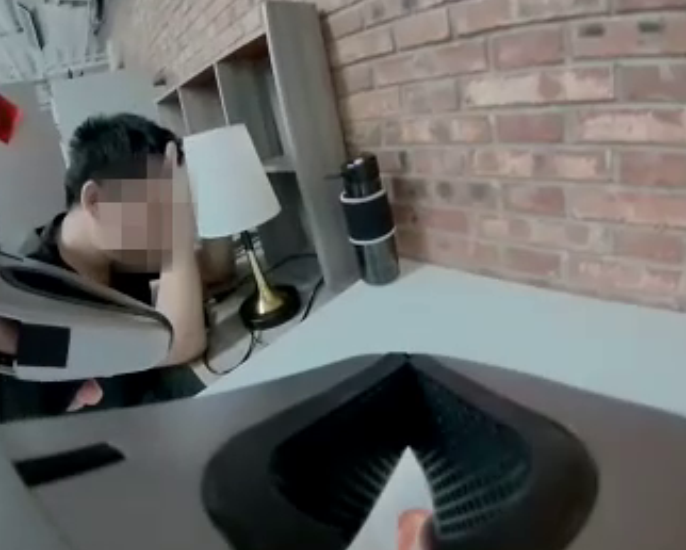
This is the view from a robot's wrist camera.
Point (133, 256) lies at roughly 23.7 inches from the camera.
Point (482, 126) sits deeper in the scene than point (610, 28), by 8.0 inches.
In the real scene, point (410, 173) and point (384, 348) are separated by 12.8 inches, point to point.
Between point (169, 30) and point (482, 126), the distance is 58.0 inches.
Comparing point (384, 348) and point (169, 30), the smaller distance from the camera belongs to point (384, 348).
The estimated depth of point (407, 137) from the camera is 21.5 inches.
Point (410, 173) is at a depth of 23.1 inches.
